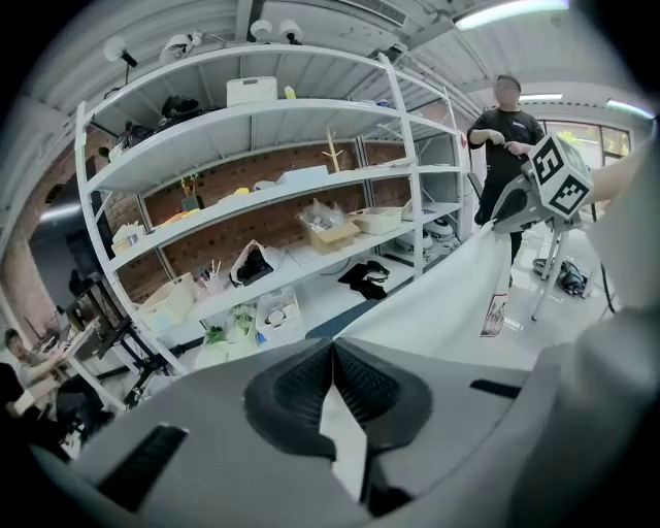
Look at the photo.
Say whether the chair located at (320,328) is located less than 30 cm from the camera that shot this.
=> No.
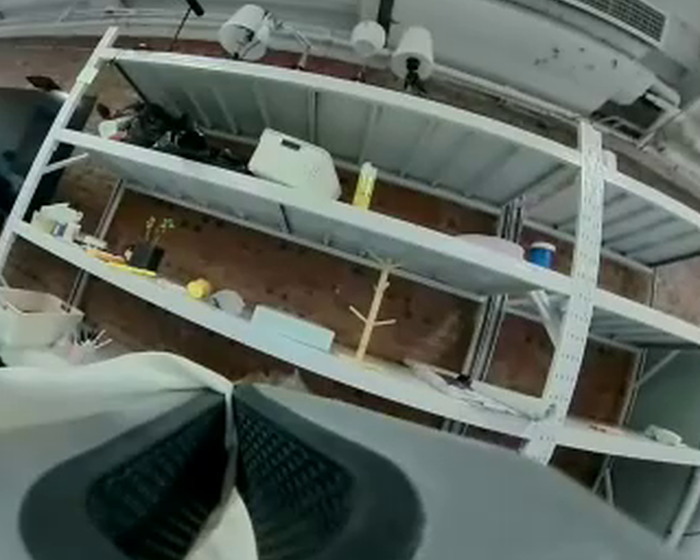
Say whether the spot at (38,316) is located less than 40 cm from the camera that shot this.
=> No.
